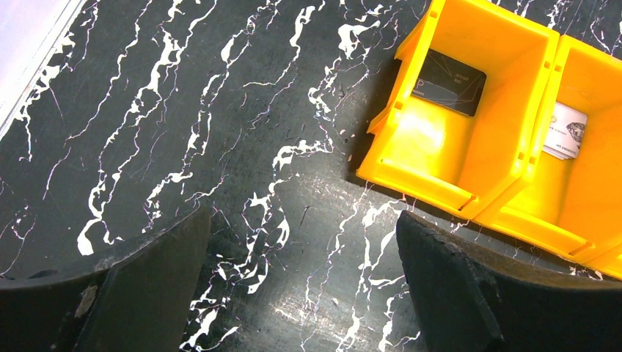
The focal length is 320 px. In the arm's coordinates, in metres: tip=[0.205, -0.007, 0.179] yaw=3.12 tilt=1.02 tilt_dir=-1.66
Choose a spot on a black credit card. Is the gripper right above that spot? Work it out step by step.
Black credit card: at (449, 82)
Spot straight below the gripper: (284, 220)
Error right in the picture ~ 0.175 m
Error up in the picture ~ 0.148 m
Picture right, in the arm's axes = (cos(yaw), sin(yaw)) = (cos(3.12), sin(3.12)) = (-1.000, 0.022)
Picture up, in the arm's axes = (-sin(yaw), cos(yaw)) = (-0.022, -1.000)
Move = error right * picture right + error up * picture up = 0.175 * (-1.000, 0.022) + 0.148 * (-0.022, -1.000) = (-0.178, -0.144) m
New position = tip + move = (0.205, -0.007) + (-0.178, -0.144) = (0.027, -0.151) m
Length of the move = sqrt((-0.178)**2 + (-0.144)**2) = 0.229 m
Lined up (within 0.02 m)? 0.229 >= 0.02, so no
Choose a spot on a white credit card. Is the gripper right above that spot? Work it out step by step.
White credit card: at (568, 120)
Spot straight below the gripper: (284, 220)
Error right in the picture ~ 0.314 m
Error up in the picture ~ 0.112 m
Picture right, in the arm's axes = (cos(yaw), sin(yaw)) = (cos(3.12), sin(3.12)) = (-1.000, 0.022)
Picture up, in the arm's axes = (-sin(yaw), cos(yaw)) = (-0.022, -1.000)
Move = error right * picture right + error up * picture up = 0.314 * (-1.000, 0.022) + 0.112 * (-0.022, -1.000) = (-0.316, -0.105) m
New position = tip + move = (0.205, -0.007) + (-0.316, -0.105) = (-0.111, -0.112) m
Length of the move = sqrt((-0.316)**2 + (-0.105)**2) = 0.333 m
Lined up (within 0.02 m)? 0.333 >= 0.02, so no
